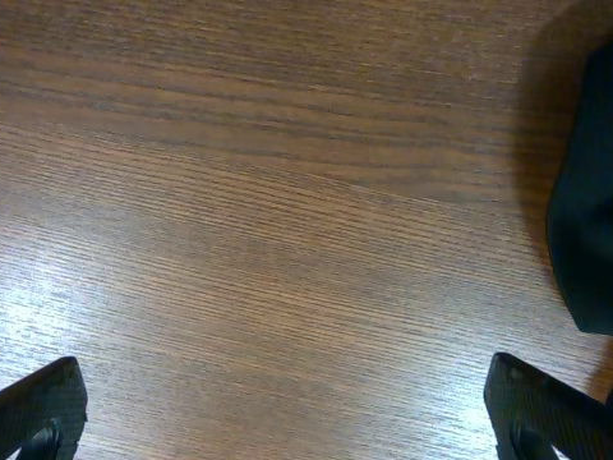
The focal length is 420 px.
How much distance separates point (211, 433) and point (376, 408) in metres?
0.087

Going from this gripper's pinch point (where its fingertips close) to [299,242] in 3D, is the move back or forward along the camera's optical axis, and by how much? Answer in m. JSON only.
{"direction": "forward", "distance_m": 0.087}

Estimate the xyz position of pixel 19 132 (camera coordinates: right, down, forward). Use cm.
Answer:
(-12.6, -4.3, 17.5)

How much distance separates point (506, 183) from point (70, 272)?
0.199 meters

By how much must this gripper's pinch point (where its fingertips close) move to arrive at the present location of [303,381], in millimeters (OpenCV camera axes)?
(3, 40, 107)

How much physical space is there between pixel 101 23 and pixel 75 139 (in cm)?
4.9

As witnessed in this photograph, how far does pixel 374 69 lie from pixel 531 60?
0.189ft

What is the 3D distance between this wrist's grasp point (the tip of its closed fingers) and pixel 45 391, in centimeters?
4.9

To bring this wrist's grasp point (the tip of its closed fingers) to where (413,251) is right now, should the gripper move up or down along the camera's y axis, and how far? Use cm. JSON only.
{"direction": "up", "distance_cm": 2.5}

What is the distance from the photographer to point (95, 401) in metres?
0.214

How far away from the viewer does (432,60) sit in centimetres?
15.9

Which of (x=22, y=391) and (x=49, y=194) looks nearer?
(x=22, y=391)

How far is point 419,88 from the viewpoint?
6.37 inches

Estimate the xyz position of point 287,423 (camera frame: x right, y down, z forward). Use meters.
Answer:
(-0.010, 0.098, 0.209)

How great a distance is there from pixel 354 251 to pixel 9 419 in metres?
0.136

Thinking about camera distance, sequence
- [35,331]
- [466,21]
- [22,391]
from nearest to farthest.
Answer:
[22,391]
[466,21]
[35,331]

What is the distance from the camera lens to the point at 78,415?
9.1 cm

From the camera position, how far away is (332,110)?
0.544ft

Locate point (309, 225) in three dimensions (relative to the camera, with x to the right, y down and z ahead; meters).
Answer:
(0.001, -0.002, 0.180)

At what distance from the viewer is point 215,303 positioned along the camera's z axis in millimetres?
193

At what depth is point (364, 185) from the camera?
6.83 inches

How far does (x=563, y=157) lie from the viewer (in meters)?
0.165

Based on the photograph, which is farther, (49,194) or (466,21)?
(49,194)

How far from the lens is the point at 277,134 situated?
0.170m

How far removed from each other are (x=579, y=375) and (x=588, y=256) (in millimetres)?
61

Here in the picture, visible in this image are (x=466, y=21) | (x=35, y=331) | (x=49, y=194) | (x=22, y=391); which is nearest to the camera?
(x=22, y=391)
